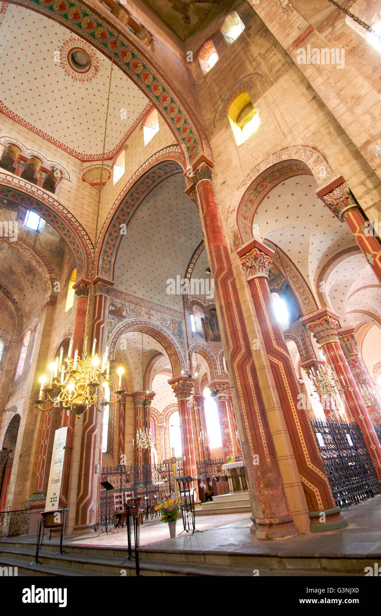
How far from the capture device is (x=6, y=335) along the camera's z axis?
1792 cm

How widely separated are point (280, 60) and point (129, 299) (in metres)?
9.30

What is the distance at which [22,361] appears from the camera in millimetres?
16562

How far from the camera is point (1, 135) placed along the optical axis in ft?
38.9

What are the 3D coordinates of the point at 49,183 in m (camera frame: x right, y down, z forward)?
(-6.09, -5.39, 13.40)

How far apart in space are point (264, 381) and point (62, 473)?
252 inches

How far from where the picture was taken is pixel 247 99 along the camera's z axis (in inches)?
339

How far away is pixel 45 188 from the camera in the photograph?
13195 millimetres

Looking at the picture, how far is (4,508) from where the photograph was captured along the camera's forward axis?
12.6 meters

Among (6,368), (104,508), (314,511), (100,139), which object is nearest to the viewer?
(314,511)

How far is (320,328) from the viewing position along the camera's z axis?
10711 mm

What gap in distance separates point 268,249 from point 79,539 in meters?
7.94

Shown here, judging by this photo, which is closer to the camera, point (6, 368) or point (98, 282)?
point (98, 282)

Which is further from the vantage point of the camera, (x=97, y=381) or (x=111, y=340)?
(x=111, y=340)

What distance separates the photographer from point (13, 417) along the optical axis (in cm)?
1456

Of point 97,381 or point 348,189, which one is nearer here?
point 348,189

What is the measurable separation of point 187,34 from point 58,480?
50.6 feet

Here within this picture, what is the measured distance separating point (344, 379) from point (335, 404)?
0.87 meters

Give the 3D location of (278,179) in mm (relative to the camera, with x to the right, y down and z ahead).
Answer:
(1980, -2904, 6996)

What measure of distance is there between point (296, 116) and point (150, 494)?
14.4m

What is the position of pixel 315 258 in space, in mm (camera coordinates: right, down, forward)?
(4477, -1770, 11109)

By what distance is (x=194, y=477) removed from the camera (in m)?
12.4

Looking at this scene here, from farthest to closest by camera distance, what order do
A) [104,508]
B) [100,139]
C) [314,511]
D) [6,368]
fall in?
[6,368], [100,139], [104,508], [314,511]
